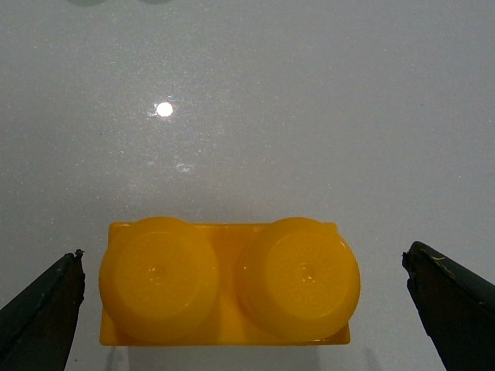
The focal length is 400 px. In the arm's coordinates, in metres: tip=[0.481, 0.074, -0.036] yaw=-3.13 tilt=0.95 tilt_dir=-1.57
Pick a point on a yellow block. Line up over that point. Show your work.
Yellow block: at (228, 282)
Going straight down, the gripper lands at: (232, 246)
Error right in the image ≈ -0.002 m
Error up in the image ≈ -0.010 m
Image right, in the arm's axes = (cos(yaw), sin(yaw)) = (cos(-3.13), sin(-3.13)) = (-1.000, -0.012)
Image up, in the arm's axes = (-sin(yaw), cos(yaw)) = (0.012, -1.000)
Move = error right × image right + error up × image up = -0.002 × (-1.000, -0.012) + (-0.010) × (0.012, -1.000) = (0.002, 0.010) m
New position = tip + move = (0.481, 0.074) + (0.002, 0.010) = (0.483, 0.084) m
Distance to move = √(0.002² + 0.010²) = 0.010 m
Lined up already (within 0.02 m)? 0.010 < 0.02, so yes
